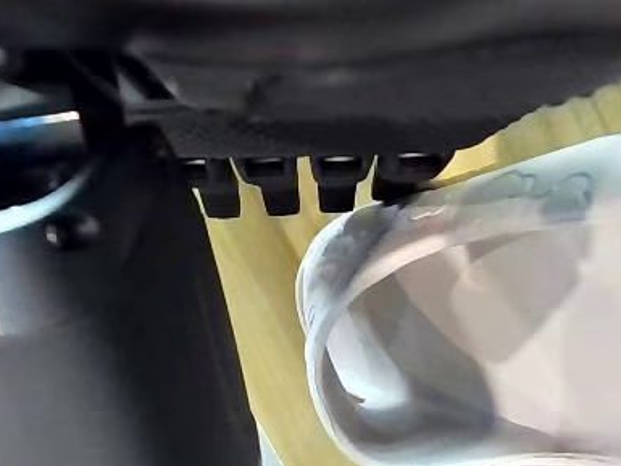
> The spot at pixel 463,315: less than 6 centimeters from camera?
no
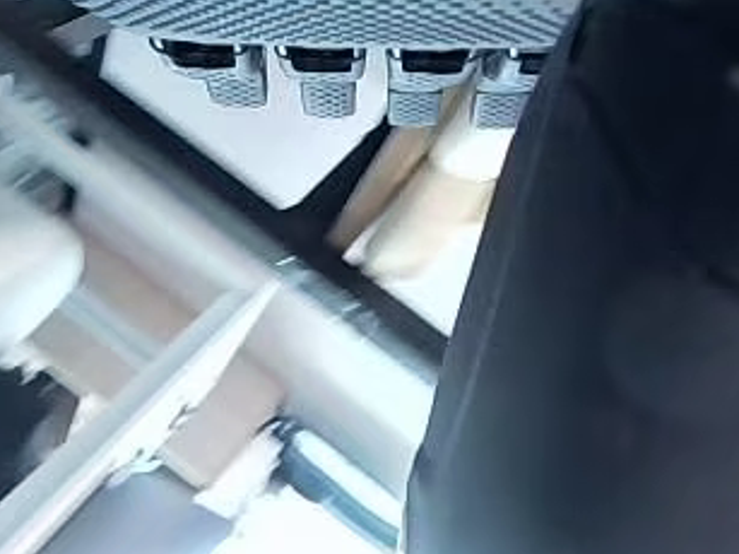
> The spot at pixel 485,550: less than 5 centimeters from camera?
no
